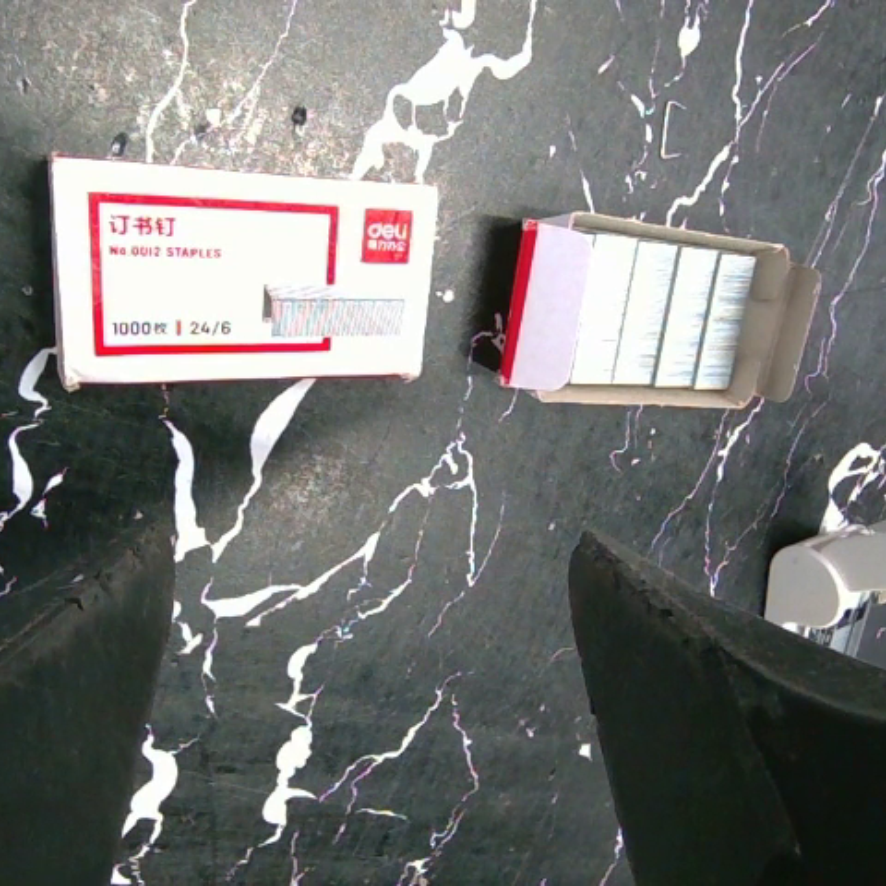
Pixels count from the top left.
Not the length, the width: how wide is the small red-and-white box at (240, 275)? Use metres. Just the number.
0.035

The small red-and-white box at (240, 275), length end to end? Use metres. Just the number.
0.068

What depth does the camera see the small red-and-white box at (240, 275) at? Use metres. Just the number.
0.140

